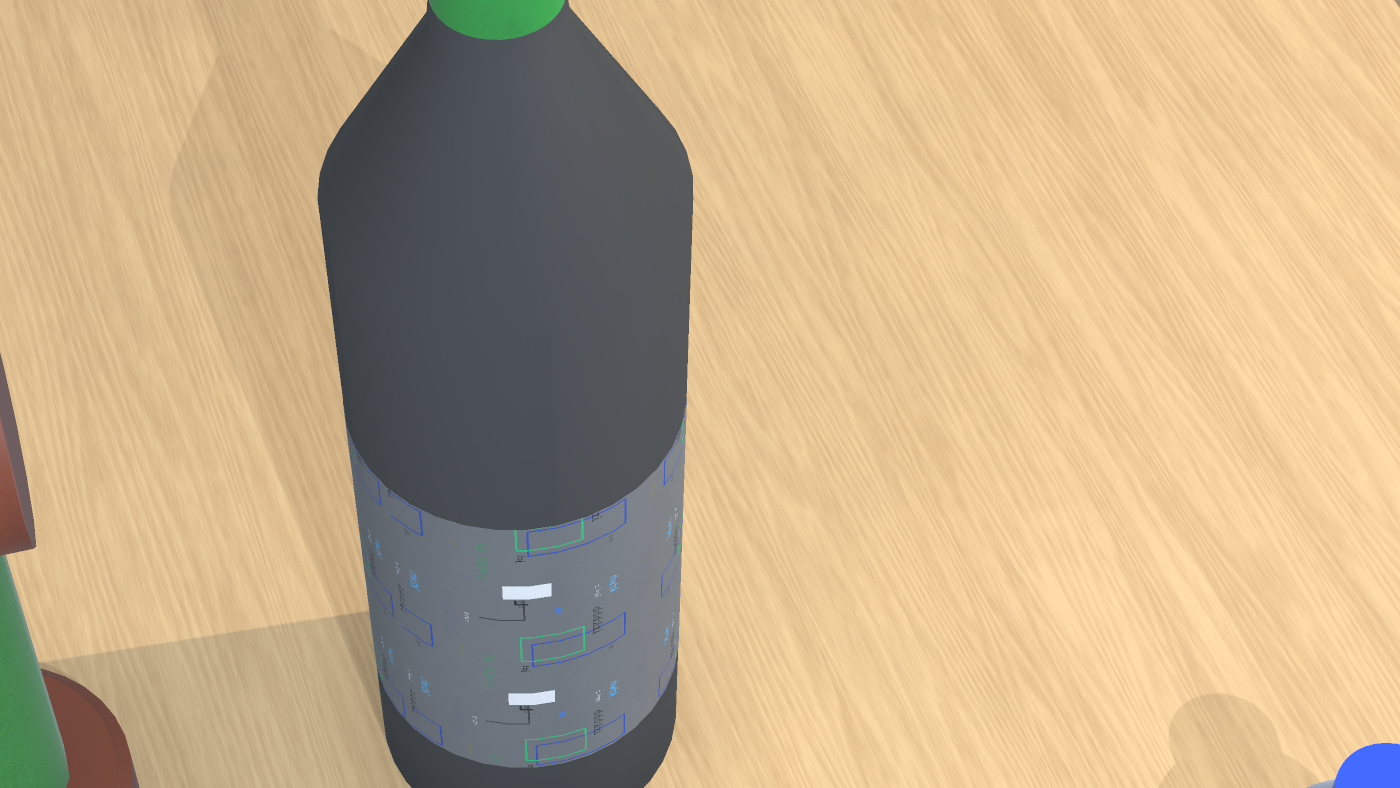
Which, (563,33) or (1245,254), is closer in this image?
(563,33)

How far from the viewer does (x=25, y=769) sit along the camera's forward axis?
0.736m

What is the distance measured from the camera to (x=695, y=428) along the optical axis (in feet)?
2.934

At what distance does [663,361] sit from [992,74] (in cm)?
37.2

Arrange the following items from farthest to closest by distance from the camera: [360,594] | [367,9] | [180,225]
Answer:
[367,9], [180,225], [360,594]

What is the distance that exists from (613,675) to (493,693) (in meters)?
0.033

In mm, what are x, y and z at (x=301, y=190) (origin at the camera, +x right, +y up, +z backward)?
(-138, 71, -954)

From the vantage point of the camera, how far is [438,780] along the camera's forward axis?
0.789 meters

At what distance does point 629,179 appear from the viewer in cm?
61.9

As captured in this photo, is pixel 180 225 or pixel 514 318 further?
pixel 180 225

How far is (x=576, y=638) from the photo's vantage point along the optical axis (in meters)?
0.723

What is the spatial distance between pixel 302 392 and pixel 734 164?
177mm

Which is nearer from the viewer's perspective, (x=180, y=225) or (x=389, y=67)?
(x=389, y=67)

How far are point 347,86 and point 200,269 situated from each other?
9.7cm

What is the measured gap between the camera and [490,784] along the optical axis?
778mm

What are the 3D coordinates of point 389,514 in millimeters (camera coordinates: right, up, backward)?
(-78, -30, -695)

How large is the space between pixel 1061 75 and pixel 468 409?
41.9 cm

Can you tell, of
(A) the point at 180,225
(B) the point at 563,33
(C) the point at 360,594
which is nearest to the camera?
(B) the point at 563,33

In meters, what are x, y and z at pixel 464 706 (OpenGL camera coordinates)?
(-0.064, -0.085, -0.748)

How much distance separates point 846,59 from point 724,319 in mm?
132

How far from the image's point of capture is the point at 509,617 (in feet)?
2.326

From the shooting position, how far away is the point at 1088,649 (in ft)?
2.773

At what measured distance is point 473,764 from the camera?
77.2cm
